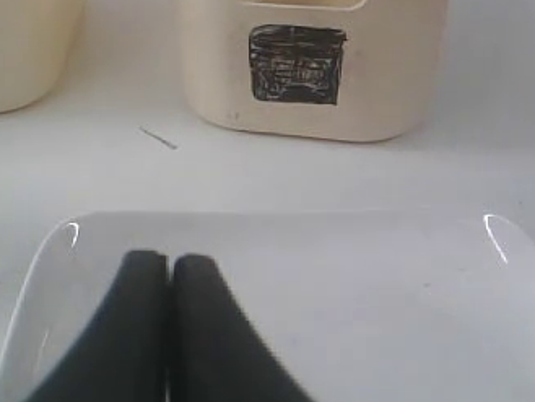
1. Relative to the gripper, is the white plate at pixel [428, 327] on the left? Write 1 for yes and 0 for no.
0
2. How far does the camera sit from the white plate? Reply in plain English.
Maybe 37.4 centimeters.
3. My camera shows the white plate; should I move up or down in this frame to point straight at it? Reply in plain English.
It has to go down to point at the white plate.
